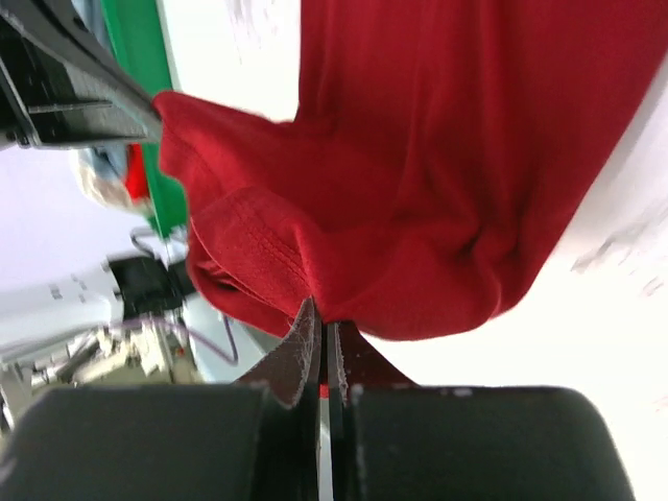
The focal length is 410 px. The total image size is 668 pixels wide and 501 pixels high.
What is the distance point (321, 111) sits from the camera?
0.900 ft

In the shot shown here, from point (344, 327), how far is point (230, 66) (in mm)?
350

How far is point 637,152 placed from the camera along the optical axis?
0.492ft

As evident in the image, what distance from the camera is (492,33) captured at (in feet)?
0.55

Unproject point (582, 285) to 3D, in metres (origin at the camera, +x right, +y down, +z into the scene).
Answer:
(0.113, 0.015, 0.183)

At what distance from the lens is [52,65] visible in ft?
0.75

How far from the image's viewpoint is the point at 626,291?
0.554ft

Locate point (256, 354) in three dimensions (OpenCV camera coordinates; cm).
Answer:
(-11.3, 15.3, 60.8)

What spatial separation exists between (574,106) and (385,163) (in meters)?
0.10

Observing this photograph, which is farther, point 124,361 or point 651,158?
point 124,361

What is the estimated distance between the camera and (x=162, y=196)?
58.2 cm

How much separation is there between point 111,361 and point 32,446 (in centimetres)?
165.9

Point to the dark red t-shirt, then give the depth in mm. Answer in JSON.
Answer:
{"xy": [438, 157], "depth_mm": 198}

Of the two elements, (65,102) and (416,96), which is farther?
(65,102)

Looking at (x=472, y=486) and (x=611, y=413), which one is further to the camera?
(x=611, y=413)

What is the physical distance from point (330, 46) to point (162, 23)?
345 mm

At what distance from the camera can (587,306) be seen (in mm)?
184

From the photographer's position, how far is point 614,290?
17.2cm
